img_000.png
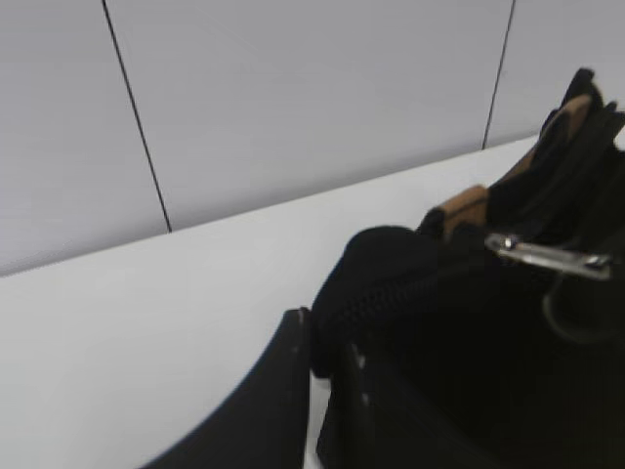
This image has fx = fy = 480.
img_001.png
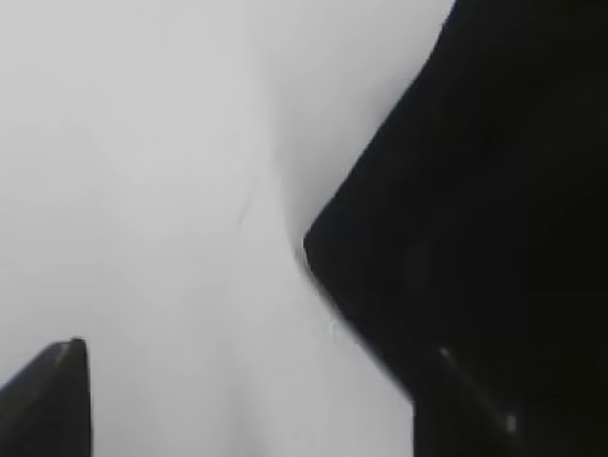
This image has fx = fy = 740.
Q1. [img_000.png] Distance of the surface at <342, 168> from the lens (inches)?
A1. Approximately 22.2 in

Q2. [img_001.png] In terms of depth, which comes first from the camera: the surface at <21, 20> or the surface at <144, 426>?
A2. The surface at <144, 426>

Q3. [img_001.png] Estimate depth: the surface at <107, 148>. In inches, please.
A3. Approximately 11.0 in

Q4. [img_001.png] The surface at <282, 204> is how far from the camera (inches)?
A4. Approximately 11.3 in

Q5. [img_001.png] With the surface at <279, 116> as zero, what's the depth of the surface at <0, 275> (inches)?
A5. Approximately -2.7 in

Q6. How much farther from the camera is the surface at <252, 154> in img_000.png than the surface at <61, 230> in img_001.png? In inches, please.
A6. 9.5 in

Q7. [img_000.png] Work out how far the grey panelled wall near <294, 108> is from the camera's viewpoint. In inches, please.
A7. Approximately 19.2 in

